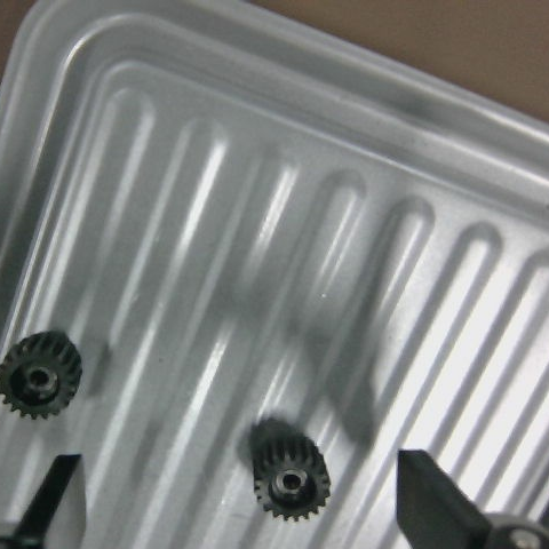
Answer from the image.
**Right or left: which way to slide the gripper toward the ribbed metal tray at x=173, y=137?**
left

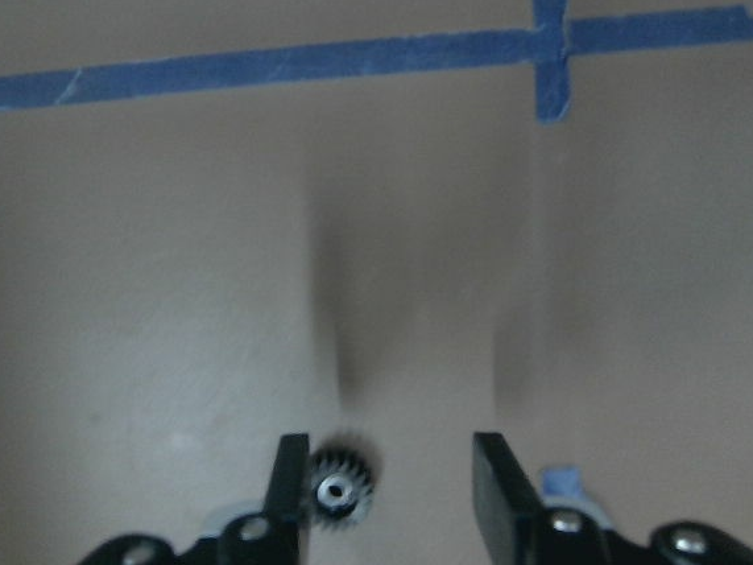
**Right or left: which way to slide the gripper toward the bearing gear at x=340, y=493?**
left

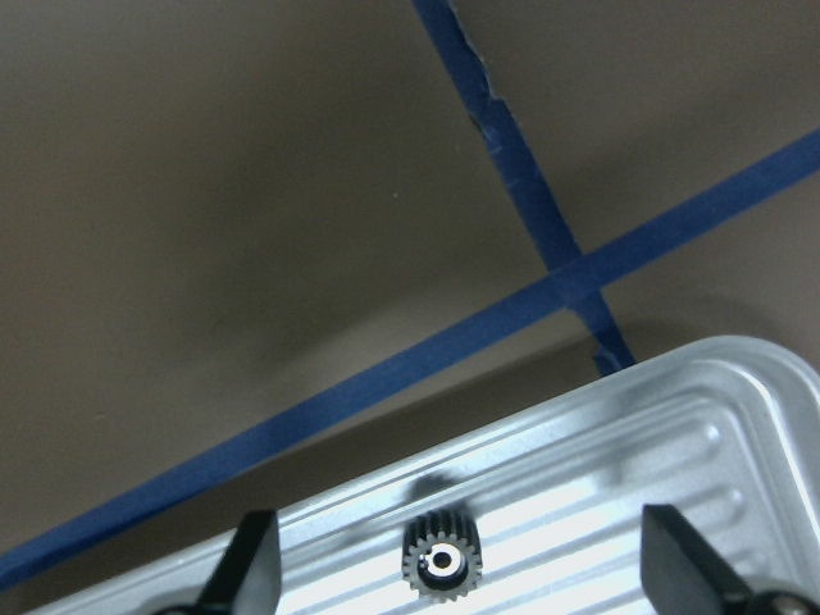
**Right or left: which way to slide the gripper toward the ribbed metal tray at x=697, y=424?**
right

